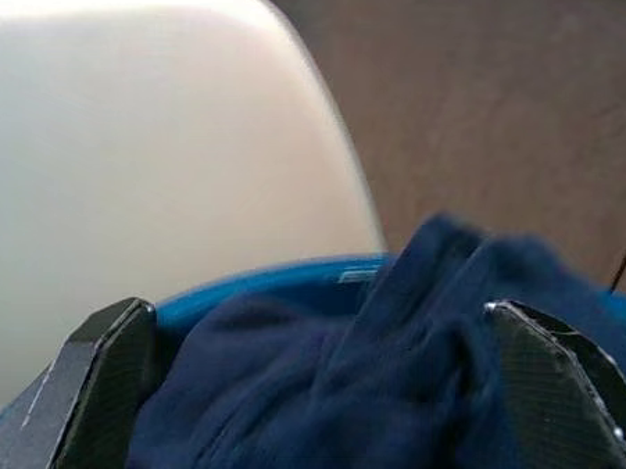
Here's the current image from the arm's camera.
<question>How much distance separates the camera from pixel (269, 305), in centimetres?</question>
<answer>About 22.0 centimetres.</answer>
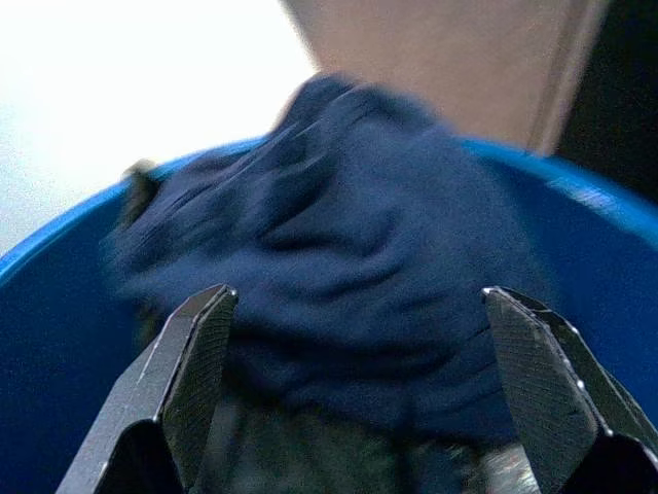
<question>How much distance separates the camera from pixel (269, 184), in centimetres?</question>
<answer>About 18.6 centimetres.</answer>
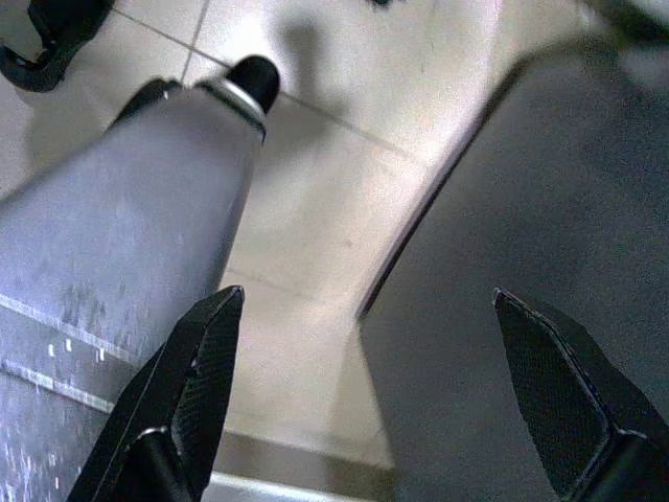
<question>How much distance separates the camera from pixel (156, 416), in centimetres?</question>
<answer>About 6.8 centimetres.</answer>
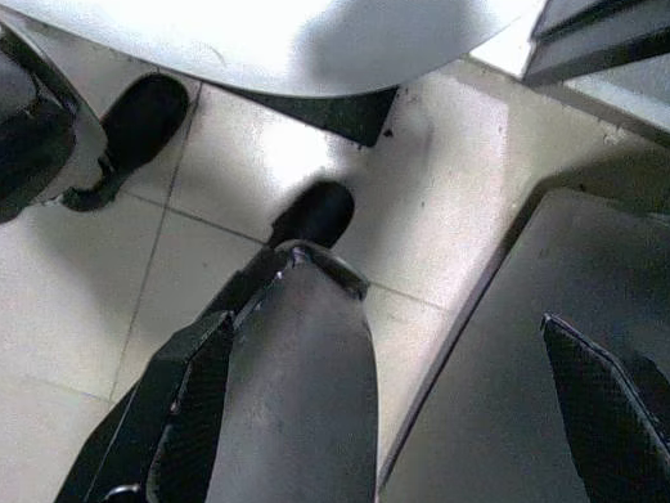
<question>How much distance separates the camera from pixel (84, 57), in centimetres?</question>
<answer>About 59.2 centimetres.</answer>
